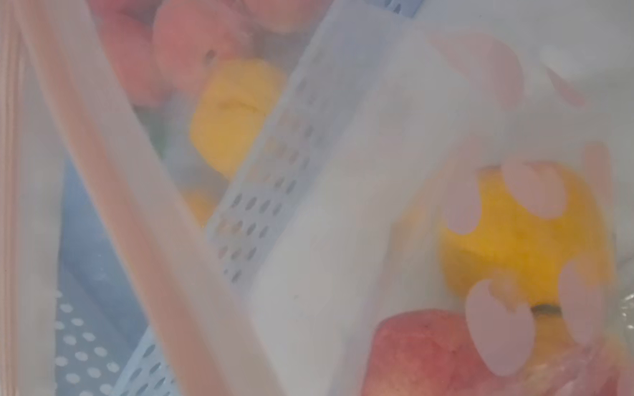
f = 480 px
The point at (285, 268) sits 11.1 in from the camera.
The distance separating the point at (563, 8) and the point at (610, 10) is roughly 0.8 in.
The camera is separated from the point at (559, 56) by 9.7 in.
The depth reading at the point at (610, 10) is 9.4 in.
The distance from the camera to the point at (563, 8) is 9.8 in.
